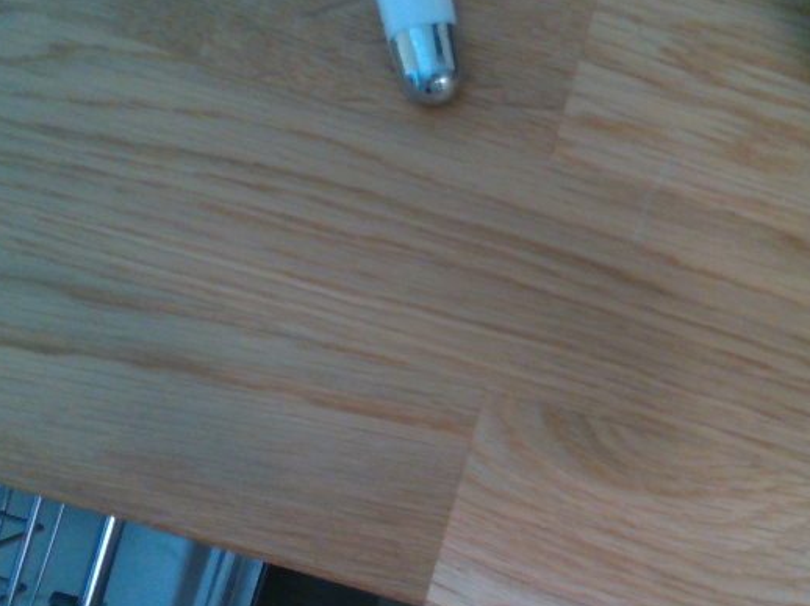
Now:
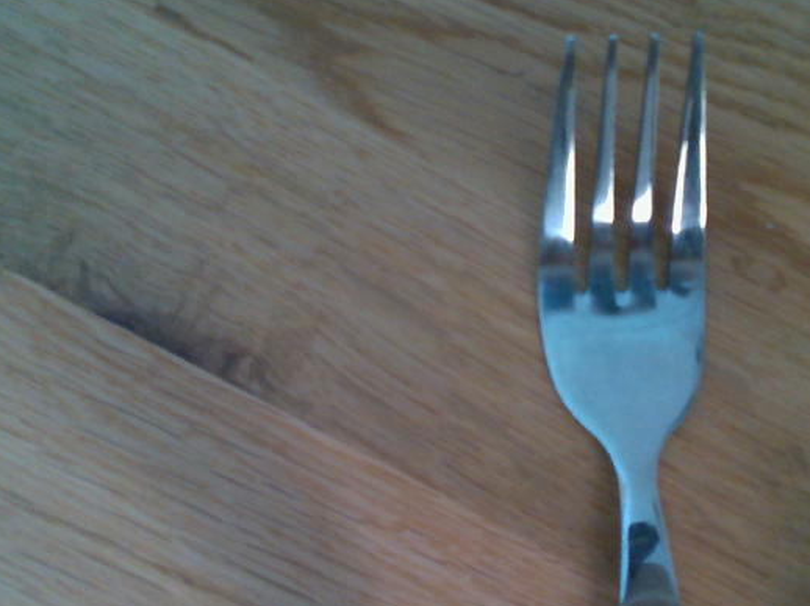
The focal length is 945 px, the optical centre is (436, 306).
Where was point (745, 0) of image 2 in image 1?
out of view
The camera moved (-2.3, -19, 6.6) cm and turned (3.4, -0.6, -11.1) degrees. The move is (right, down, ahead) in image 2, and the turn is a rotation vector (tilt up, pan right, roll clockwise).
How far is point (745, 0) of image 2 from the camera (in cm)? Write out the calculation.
Match in image 1: out of view, so can't triangulate
Depth ≈ 16.8 cm
